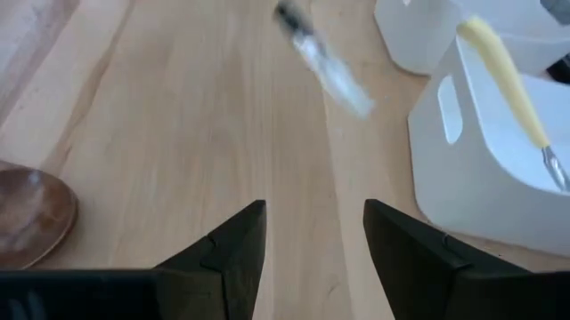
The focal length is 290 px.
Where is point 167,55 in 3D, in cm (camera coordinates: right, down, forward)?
(-10.7, -9.7, 26.1)

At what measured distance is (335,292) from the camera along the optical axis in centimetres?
18.0

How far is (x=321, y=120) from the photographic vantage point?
0.25m

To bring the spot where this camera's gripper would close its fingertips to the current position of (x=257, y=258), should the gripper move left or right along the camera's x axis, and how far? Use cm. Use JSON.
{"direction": "left", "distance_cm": 1.9}

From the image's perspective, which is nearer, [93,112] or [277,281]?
[277,281]

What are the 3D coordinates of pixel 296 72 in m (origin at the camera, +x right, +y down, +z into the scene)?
(0.010, -0.087, 0.279)

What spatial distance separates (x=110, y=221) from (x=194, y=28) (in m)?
0.20

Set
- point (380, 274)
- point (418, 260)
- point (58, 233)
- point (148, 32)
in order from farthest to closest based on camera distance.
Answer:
point (148, 32)
point (58, 233)
point (380, 274)
point (418, 260)

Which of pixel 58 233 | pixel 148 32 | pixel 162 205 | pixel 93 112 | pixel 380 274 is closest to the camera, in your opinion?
pixel 380 274

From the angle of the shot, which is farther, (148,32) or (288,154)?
(148,32)

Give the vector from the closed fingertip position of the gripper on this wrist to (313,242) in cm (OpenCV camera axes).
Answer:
(0.8, 3.5, 8.5)

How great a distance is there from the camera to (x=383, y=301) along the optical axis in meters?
0.18

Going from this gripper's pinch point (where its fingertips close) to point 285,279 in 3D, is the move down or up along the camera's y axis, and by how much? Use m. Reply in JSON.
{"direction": "down", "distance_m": 0.054}

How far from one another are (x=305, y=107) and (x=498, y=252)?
0.619 ft

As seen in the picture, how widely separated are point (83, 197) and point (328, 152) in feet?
0.57

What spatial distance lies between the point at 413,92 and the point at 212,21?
0.22 m

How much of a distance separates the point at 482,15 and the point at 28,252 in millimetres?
516

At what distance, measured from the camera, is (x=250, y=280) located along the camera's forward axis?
8.0cm

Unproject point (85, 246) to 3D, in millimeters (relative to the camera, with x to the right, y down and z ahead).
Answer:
(-118, 49, 168)

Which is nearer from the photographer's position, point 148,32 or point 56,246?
point 56,246

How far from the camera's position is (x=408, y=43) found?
0.952ft

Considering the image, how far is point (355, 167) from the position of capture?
0.764ft

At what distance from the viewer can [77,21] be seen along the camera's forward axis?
264mm

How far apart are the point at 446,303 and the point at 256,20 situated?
32.0 cm

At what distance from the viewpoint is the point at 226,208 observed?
19.6cm

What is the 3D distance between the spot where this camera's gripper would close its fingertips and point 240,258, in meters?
0.04

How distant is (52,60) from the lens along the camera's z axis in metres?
0.23
